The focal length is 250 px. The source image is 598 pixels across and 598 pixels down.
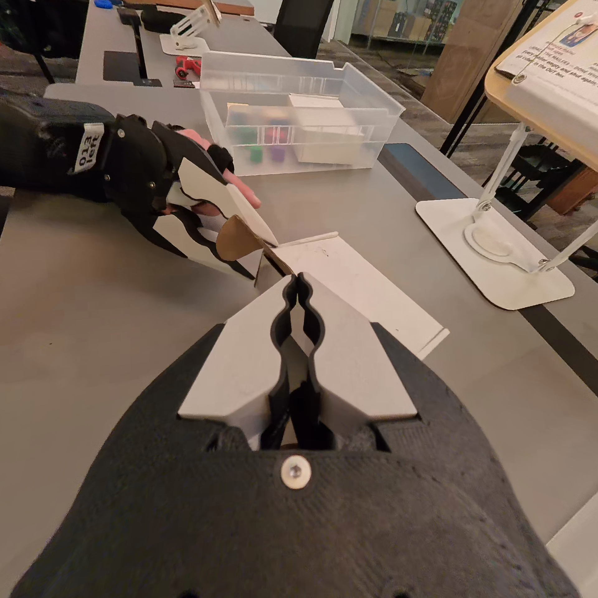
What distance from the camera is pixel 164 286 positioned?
276 mm

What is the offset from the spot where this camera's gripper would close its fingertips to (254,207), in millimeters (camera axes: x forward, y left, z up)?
(94, 44, 75)

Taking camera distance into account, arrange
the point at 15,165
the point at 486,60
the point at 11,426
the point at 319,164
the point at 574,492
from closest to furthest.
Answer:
the point at 15,165 < the point at 11,426 < the point at 574,492 < the point at 319,164 < the point at 486,60

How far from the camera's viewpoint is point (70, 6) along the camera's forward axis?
53.35 inches

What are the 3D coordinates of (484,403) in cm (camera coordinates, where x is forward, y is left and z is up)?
(25.4, -18.7, -10.5)

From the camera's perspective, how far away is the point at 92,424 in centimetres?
19.7

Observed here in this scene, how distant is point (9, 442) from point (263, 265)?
229 mm

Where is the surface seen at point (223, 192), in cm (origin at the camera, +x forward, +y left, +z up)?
(21.1, 6.3, 8.9)

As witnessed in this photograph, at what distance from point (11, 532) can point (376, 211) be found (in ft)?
1.625

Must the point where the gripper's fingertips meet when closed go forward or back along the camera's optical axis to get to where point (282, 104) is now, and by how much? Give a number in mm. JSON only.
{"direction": "forward", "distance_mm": 359}

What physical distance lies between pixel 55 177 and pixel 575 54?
20.31 inches

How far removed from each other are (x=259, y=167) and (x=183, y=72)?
26.31 inches

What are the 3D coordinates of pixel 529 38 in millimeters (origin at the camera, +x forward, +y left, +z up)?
(311, -285, 323)

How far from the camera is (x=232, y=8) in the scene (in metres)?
1.321

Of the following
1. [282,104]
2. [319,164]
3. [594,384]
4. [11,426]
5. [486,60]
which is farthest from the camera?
[486,60]

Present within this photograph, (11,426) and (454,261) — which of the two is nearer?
(11,426)

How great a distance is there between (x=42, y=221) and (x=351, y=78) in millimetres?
571

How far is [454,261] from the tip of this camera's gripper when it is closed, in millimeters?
318

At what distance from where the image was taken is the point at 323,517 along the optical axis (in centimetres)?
4.4

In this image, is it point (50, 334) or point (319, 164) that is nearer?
point (50, 334)

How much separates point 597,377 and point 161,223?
1.648 feet

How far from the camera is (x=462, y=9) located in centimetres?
238.8

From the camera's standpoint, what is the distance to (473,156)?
7.935 ft

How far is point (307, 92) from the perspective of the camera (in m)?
0.513

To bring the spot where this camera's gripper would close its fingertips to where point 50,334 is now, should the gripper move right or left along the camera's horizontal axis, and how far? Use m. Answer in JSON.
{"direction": "left", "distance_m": 0.228}

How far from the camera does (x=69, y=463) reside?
18.2 centimetres

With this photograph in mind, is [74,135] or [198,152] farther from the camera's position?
[198,152]
